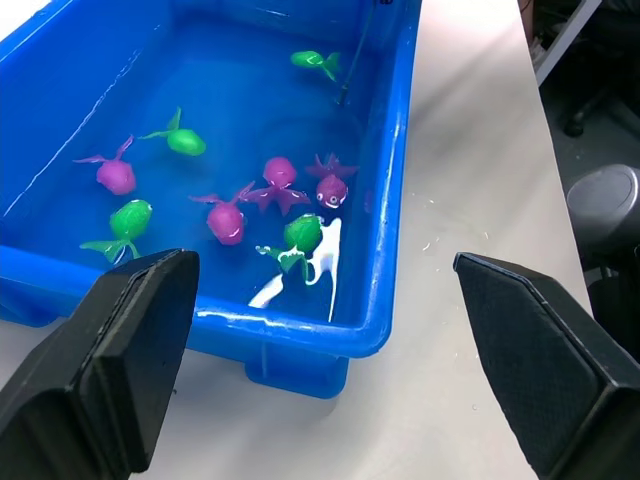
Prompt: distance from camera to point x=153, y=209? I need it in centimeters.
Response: 20.7 cm, roughly.

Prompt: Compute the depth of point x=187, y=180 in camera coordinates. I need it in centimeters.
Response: About 22.0 cm.

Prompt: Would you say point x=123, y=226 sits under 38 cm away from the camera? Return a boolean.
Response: true

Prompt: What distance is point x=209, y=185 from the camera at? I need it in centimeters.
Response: Point x=209, y=185 sits about 22.0 cm away.

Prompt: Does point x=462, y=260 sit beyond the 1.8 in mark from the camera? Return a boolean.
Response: true

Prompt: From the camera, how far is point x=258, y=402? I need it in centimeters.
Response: It's about 17.5 cm away.

